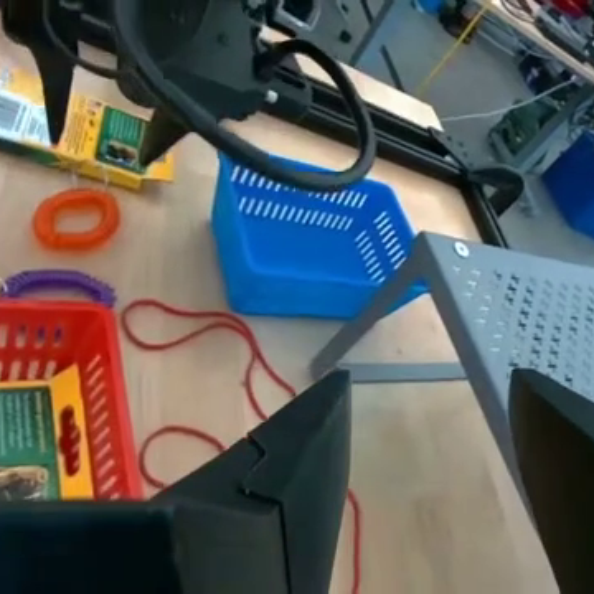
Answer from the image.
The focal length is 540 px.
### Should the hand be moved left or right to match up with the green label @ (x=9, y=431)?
Left, judging by the image.

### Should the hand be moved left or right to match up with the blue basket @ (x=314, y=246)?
Left, judging by the image.

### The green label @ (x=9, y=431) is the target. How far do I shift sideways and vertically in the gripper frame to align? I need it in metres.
To line the gripper up with the green label @ (x=9, y=431) in its own frame, it should move 0.170 m to the left and 0.079 m down.

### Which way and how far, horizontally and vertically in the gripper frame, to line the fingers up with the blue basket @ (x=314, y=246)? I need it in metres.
Move 0.062 m to the left and 0.057 m down.

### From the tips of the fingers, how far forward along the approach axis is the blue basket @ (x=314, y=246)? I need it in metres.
Approximately 0.327 m.

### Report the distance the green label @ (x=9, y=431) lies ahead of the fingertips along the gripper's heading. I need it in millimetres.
Roughly 98 mm.

